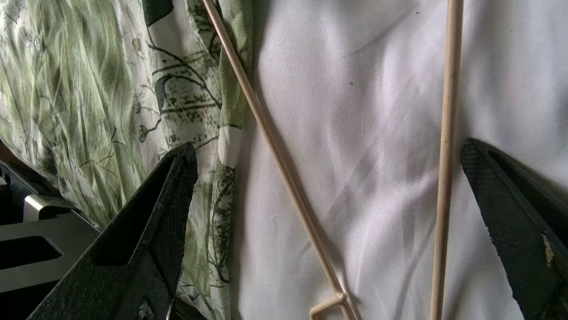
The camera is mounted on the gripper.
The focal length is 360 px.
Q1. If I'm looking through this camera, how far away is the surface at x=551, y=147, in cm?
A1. 9 centimeters

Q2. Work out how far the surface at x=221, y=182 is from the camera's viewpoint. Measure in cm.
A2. 19 centimeters

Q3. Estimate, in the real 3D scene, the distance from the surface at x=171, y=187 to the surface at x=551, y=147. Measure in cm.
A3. 10 centimeters

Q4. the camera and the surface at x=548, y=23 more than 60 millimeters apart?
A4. Yep

